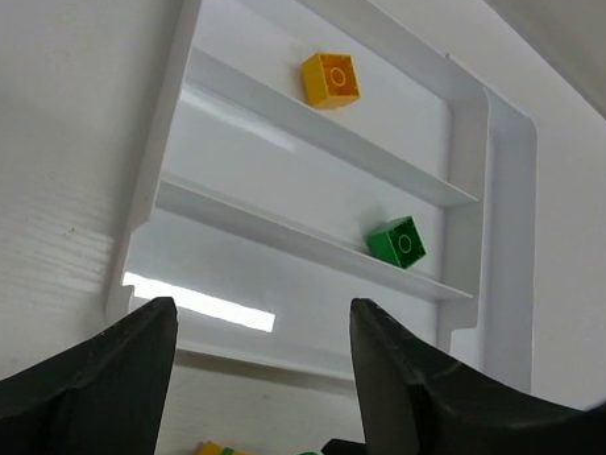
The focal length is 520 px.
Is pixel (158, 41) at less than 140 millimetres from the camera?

No.

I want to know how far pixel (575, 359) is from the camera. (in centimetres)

Approximately 54.8 centimetres.

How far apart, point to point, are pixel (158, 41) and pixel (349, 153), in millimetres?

Approximately 145 millimetres.

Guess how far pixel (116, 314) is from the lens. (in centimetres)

Approximately 24.8 centimetres.

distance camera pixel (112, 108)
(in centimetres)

Approximately 28.0 centimetres.

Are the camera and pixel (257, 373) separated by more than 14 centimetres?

Yes.

